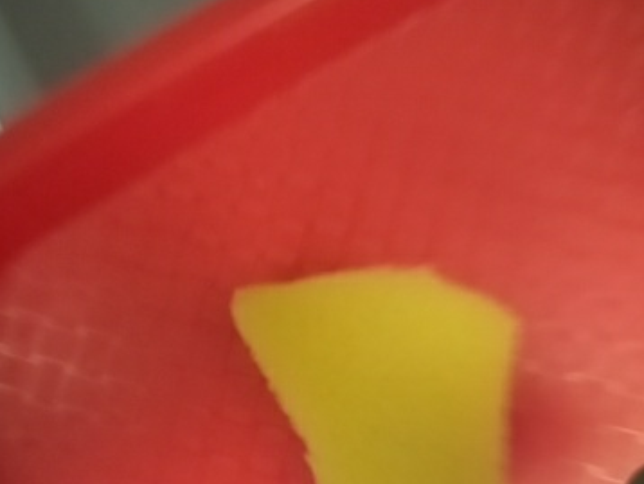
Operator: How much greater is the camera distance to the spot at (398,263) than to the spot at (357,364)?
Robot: 0.028 metres
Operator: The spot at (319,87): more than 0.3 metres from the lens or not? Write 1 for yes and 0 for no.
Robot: 0
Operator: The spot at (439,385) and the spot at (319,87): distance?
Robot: 0.070 metres
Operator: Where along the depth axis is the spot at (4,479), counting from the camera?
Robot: 0.120 metres
